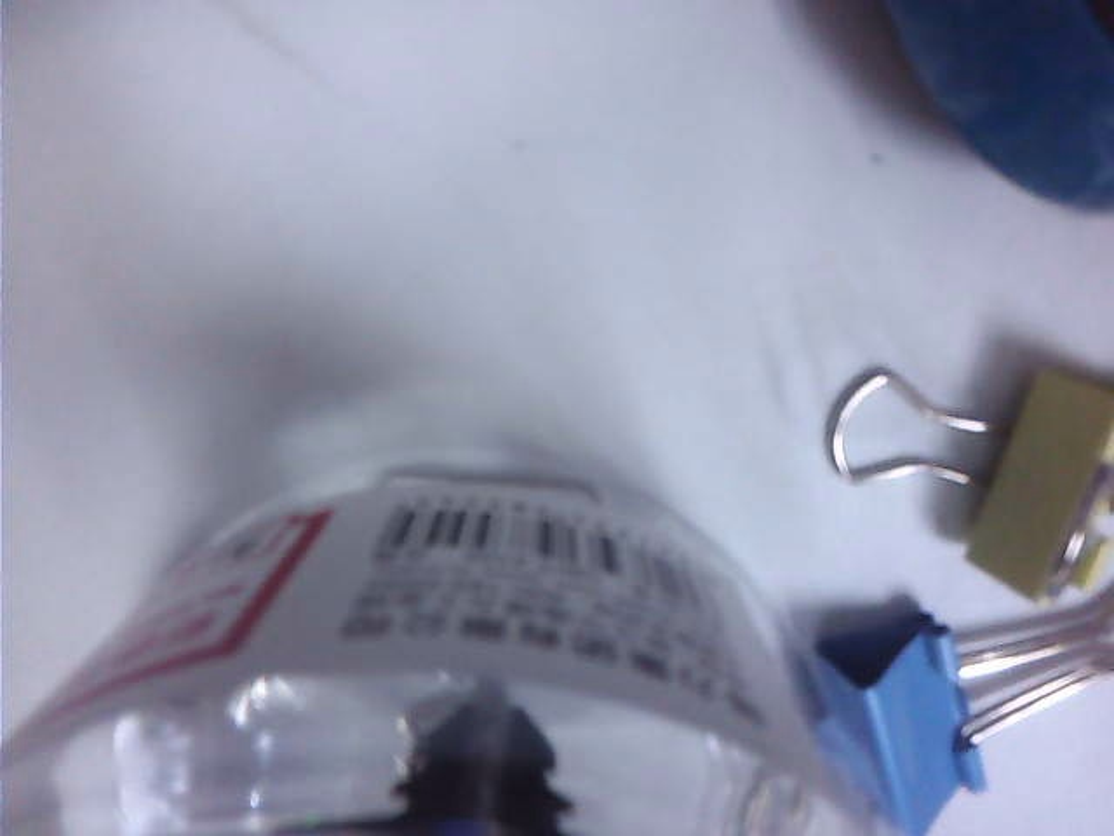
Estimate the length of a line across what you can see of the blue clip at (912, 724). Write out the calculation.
True span ≈ 1.8 cm
Opposite edges: (831, 744), (968, 712)
Span in pixels = √((968 − 831)² + (744 − 712)²) = 141 px
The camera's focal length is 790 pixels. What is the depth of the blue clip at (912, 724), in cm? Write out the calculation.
Depth = focal length × true span / span in pixels = 790 × 1.8 / 141 = 10.1 cm
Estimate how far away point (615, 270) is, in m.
0.09
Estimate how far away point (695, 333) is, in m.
0.09
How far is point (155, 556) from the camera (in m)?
0.10
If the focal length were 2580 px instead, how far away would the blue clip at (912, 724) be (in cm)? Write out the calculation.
Depth = focal length × true span / span in pixels = 2580 × 1.8 / 141 = 32.9 cm
